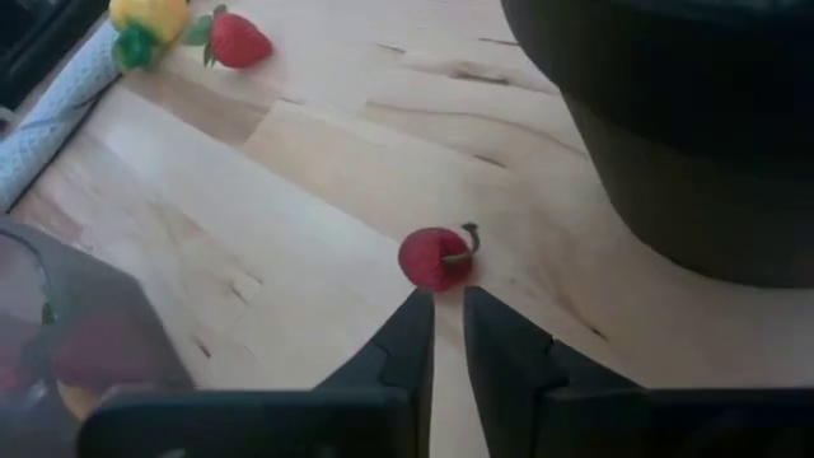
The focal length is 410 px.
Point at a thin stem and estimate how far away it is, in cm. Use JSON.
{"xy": [471, 227], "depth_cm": 14.7}
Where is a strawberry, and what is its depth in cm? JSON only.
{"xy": [436, 255], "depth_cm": 13.4}
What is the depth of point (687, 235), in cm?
9.3
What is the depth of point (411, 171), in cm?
17.0
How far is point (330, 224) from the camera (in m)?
0.175
